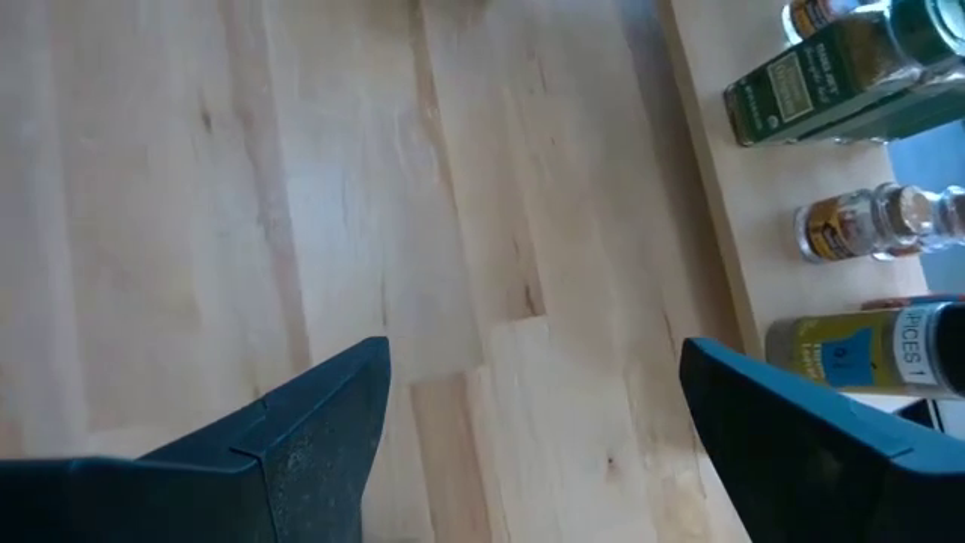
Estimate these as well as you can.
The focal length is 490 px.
Q1. Checking: how far is the spice jar at <885, 352> from my camera right now?
A1. 231 mm

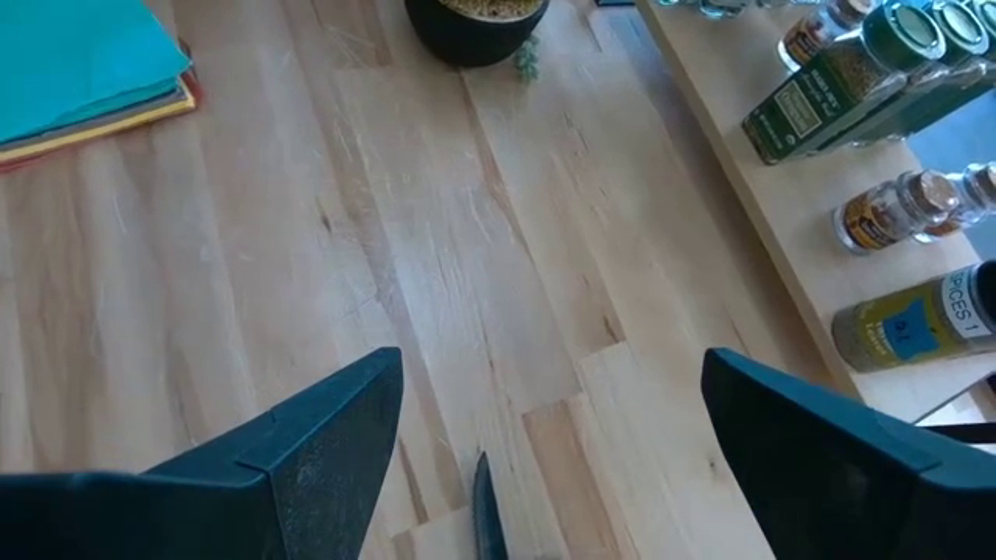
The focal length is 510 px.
Q2. Checking: how far is the spice jar at <908, 204> from my camera right now?
A2. 320 mm

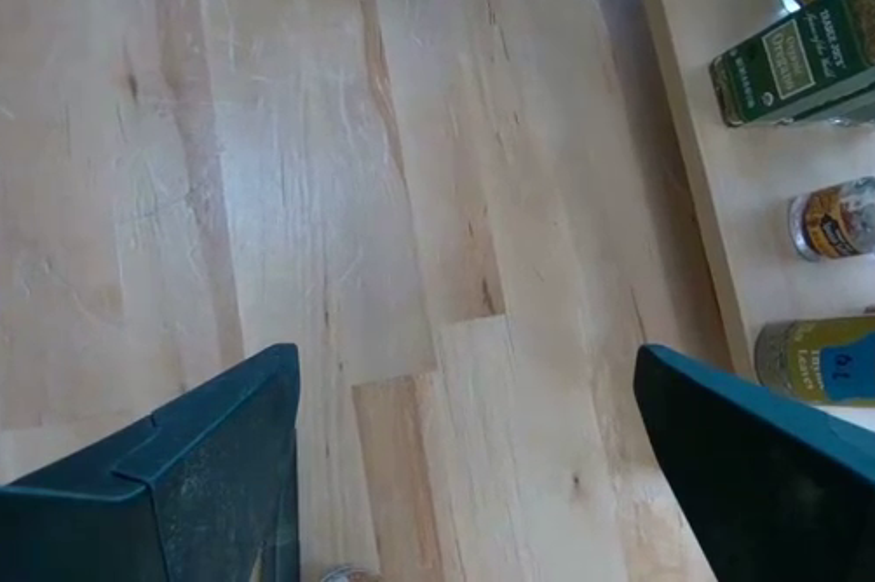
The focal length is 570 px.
Q3. Checking: how far is the spice jar at <868, 215> from my camera right now?
A3. 290 mm

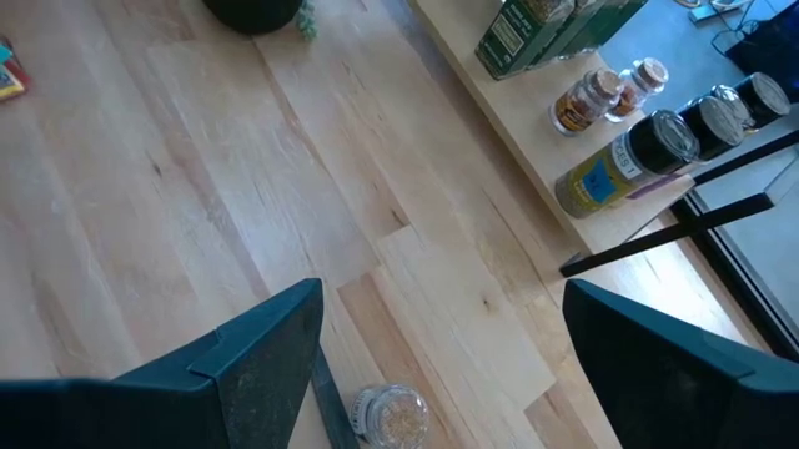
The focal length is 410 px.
Q4. Checking: how far is the spice jar at <581, 106> from my camera right now?
A4. 372 mm

